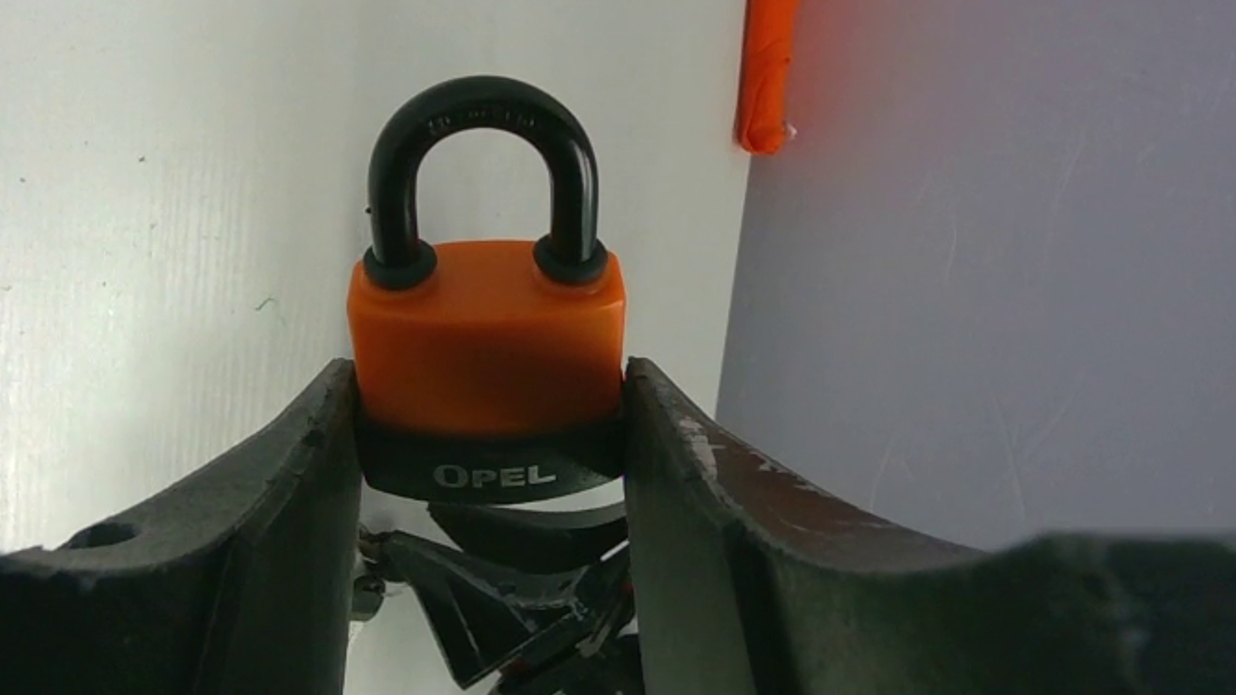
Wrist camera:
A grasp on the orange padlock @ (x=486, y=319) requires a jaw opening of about 4.0 cm.
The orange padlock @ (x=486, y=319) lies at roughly 11.6 cm from the camera.
